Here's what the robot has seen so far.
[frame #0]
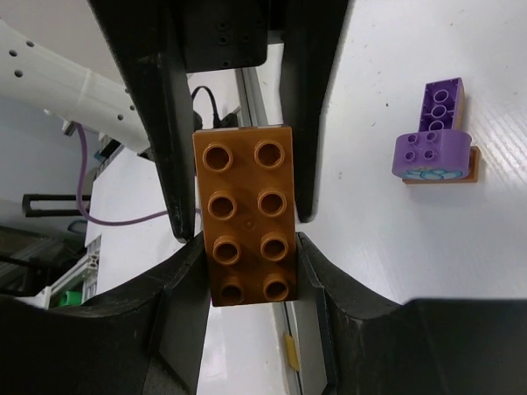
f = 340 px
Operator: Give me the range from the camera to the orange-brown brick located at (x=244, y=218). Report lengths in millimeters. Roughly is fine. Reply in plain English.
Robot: The orange-brown brick located at (x=244, y=218) is at a depth of 116 millimeters.
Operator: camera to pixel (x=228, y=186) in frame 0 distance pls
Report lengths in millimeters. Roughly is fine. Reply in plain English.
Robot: The z-distance from the camera to pixel (x=228, y=186) in frame 0 is 113 millimeters.
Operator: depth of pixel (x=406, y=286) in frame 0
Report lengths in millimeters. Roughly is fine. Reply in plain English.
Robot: The photo places pixel (x=406, y=286) in frame 0 at a depth of 307 millimeters.
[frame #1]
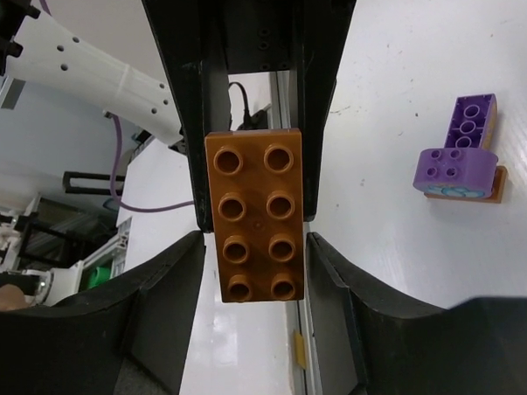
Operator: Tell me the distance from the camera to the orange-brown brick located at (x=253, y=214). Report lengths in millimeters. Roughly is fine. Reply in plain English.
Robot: In this image, the depth of the orange-brown brick located at (x=253, y=214) is roughly 120 millimeters.
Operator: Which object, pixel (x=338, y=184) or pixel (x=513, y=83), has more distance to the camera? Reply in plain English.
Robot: When pixel (x=338, y=184) and pixel (x=513, y=83) are compared by camera distance, the farther is pixel (x=338, y=184).
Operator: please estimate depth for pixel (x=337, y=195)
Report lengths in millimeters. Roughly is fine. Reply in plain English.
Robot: From where the picture was taken, pixel (x=337, y=195) is about 420 millimeters away.
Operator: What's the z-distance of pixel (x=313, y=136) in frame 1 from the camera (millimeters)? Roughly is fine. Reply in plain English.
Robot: The depth at pixel (x=313, y=136) in frame 1 is 124 millimeters.
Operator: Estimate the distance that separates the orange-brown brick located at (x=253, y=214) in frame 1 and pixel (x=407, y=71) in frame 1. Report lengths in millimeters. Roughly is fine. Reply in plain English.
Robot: Taking depth into account, the orange-brown brick located at (x=253, y=214) in frame 1 and pixel (x=407, y=71) in frame 1 are 367 millimeters apart.
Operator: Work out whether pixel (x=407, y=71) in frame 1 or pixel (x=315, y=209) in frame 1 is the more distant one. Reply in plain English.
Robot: Checking pixel (x=407, y=71) in frame 1 against pixel (x=315, y=209) in frame 1, the farther from the camera turns out to be pixel (x=407, y=71) in frame 1.
